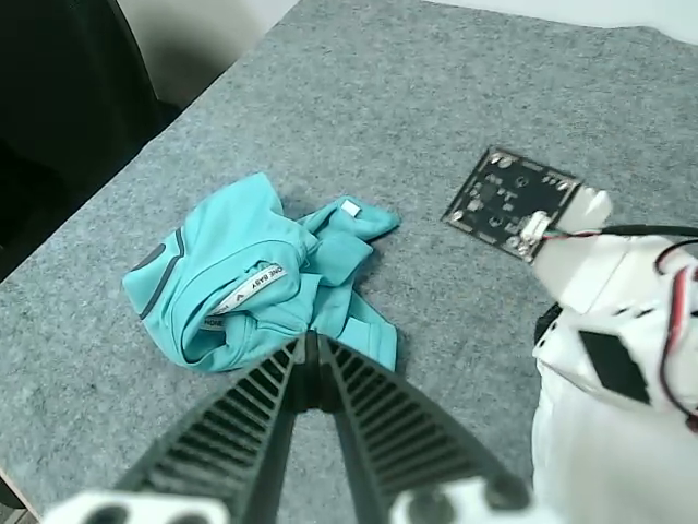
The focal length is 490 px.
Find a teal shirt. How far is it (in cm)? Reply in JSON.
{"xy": [219, 284], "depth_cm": 32.6}
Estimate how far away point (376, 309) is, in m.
0.349
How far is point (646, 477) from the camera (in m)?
0.252
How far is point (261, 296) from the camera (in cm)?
32.1
